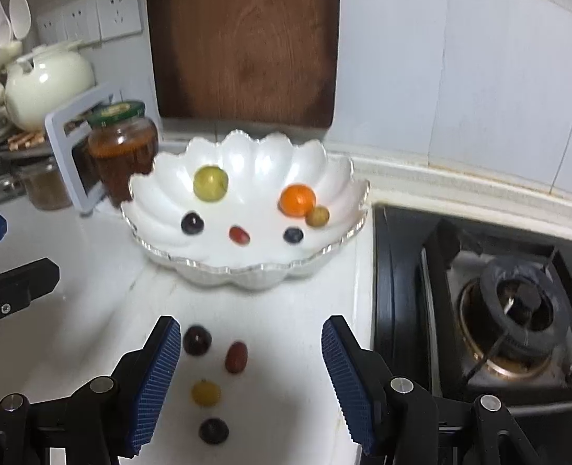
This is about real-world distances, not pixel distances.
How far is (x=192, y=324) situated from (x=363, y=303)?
0.557 feet

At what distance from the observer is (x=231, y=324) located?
0.958 ft

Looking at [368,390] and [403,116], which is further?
[403,116]

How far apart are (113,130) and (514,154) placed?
58.2 centimetres

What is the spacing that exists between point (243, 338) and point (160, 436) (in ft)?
0.383

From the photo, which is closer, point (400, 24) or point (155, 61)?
point (400, 24)

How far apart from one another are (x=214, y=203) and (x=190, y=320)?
0.185m

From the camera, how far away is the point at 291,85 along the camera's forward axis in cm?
39.3

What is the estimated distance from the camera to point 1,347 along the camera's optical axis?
23.3 centimetres

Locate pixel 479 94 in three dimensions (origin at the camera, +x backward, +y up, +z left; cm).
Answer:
(-36.8, 19.2, -27.9)

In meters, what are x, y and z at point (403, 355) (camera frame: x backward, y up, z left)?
(-0.263, -0.110, -0.109)

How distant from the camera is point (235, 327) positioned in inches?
11.37

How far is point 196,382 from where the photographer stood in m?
0.243

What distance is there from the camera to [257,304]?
31.1cm

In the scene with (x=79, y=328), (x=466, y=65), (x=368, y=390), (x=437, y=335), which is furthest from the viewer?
(x=466, y=65)

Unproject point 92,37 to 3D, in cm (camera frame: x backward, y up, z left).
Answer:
(-39.7, 33.3, 31.5)

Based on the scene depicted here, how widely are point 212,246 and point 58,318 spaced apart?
0.649 ft

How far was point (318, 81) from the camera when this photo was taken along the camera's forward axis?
38.3 cm

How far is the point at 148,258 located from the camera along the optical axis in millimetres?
357

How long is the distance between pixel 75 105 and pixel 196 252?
0.269 metres

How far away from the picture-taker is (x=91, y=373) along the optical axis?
23.5 centimetres

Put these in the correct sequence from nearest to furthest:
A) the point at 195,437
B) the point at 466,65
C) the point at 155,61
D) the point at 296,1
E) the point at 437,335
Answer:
1. the point at 195,437
2. the point at 437,335
3. the point at 296,1
4. the point at 466,65
5. the point at 155,61
